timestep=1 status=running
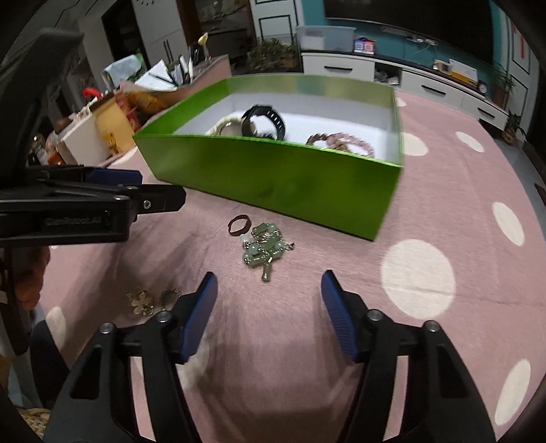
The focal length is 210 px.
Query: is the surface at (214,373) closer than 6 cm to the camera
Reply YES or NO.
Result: NO
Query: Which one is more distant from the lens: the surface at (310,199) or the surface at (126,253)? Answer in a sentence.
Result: That would be the surface at (126,253).
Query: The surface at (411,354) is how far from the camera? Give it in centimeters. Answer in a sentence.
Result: It's 5.8 cm away.
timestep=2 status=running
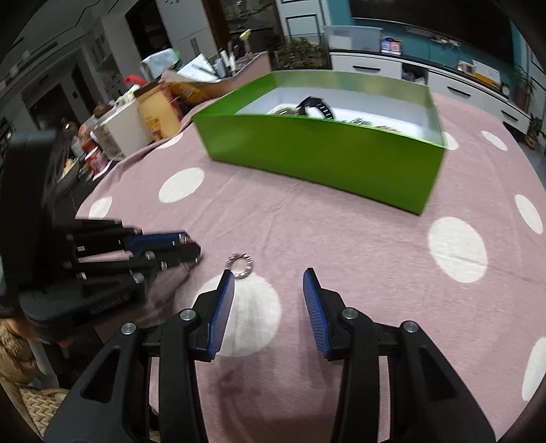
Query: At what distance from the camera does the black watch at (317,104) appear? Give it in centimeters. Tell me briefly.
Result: Roughly 26.2 cm.
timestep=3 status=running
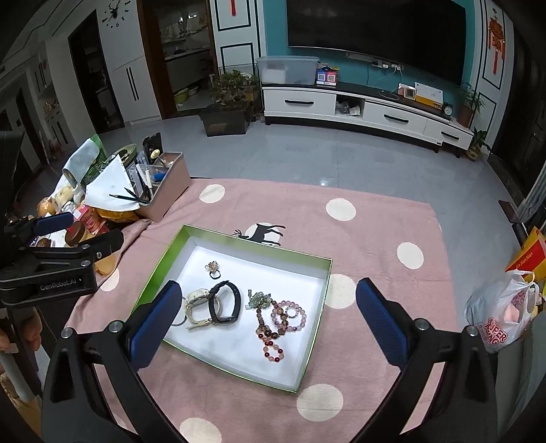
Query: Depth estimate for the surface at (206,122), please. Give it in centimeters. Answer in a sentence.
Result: The camera is 159.4 cm from the surface at (206,122).
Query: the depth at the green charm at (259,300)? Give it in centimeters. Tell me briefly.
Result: 33.6 cm or so.
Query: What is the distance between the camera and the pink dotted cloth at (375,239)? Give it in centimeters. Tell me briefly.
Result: 41.0 cm.
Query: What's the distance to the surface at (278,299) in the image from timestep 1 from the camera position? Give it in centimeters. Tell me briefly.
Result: 13.8 cm from the camera.
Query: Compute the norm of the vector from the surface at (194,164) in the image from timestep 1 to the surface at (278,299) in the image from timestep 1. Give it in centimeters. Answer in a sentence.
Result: That's roughly 14.0 cm.
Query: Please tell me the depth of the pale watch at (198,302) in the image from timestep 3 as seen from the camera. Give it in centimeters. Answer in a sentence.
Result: The depth is 32.8 cm.
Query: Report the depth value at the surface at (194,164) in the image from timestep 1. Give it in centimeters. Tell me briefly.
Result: 18.4 cm, roughly.
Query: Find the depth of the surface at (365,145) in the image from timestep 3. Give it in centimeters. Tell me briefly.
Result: Depth: 147.3 cm.
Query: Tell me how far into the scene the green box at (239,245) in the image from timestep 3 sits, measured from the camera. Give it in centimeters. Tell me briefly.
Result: Maybe 36.0 cm.
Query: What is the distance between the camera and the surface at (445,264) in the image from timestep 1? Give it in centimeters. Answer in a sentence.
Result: It's roughly 12.6 cm from the lens.
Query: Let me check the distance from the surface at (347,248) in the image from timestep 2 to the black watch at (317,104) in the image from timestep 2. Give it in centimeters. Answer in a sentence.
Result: It's about 21.6 cm.
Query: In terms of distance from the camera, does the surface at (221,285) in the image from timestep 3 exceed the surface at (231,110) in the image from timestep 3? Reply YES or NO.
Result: NO
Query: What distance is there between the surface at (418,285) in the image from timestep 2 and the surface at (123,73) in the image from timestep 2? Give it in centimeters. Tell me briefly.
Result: Around 404.5 cm.
